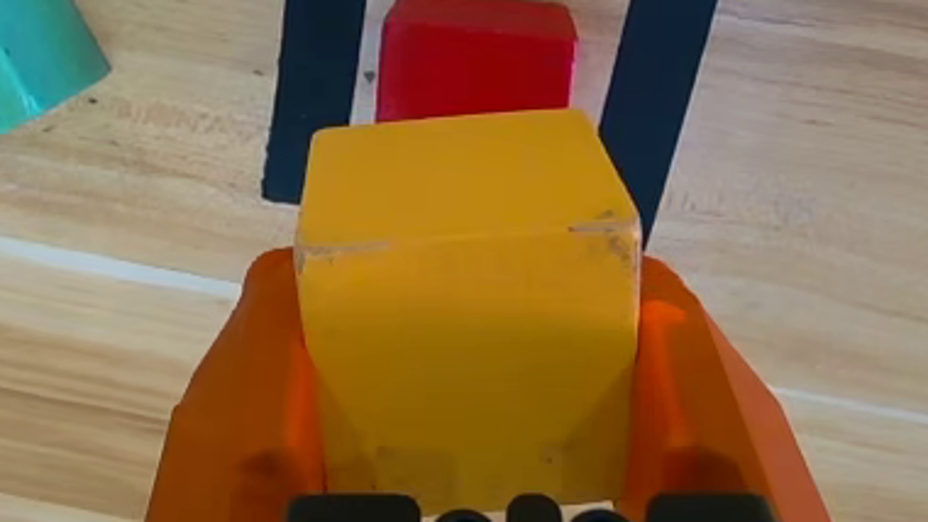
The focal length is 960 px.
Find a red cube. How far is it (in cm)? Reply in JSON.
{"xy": [460, 52], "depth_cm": 19.5}
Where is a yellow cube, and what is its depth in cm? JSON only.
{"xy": [465, 247], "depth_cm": 10.9}
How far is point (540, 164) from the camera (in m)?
0.122
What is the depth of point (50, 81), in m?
0.216
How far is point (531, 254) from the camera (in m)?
0.110
